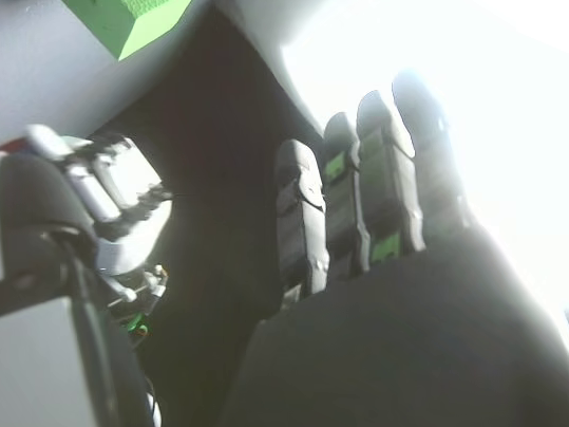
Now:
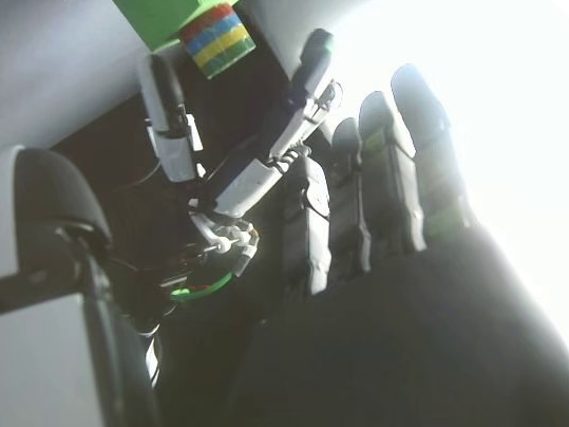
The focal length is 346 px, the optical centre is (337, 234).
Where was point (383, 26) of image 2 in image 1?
[360, 12]
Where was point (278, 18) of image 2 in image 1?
[255, 15]
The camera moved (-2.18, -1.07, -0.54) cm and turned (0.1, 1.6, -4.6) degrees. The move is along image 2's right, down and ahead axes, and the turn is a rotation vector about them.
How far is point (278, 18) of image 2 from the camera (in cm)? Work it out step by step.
Same point in image 1: (255, 15)
Lens distortion: small
With the camera's turn undone = (255, 15) rotated by (-0.1, -1.6, 4.6) degrees = (263, 8)
Parallax in x = 263 - 278 = -15 px
Pixels from centre = 263 - 337 = -74 px
Depth = (focal length * move right - pixels from centre * move ahead) / parallax = (346 * (-2.18) - (-74) * (-0.54)) / (-15) = (-754.28 - 39.96) / (-15) = -794.24 / (-15) = 52.9 cm
